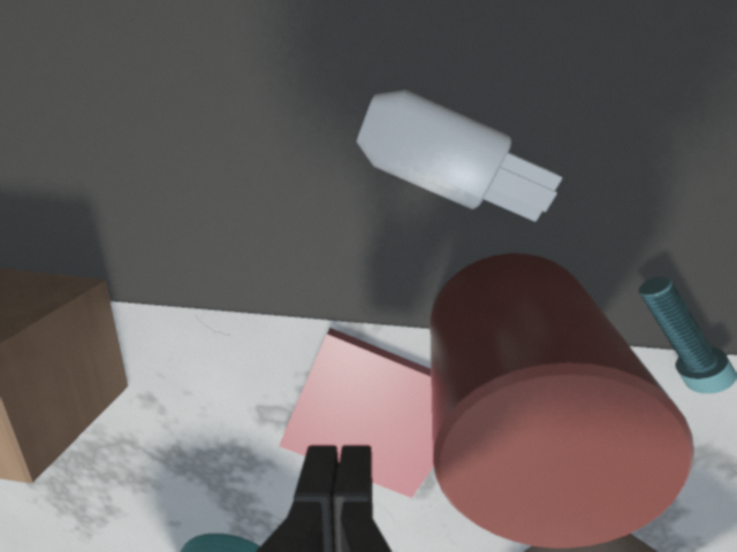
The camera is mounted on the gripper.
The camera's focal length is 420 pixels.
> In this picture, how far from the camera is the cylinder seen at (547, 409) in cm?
7.2 cm
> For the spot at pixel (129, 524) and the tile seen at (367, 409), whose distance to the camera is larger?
the spot at pixel (129, 524)
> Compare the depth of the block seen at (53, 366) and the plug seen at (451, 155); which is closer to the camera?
the plug
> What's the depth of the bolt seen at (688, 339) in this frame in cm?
11.1 cm
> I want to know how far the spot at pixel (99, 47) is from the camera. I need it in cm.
10.9 cm
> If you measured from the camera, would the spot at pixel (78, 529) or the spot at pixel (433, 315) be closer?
the spot at pixel (433, 315)
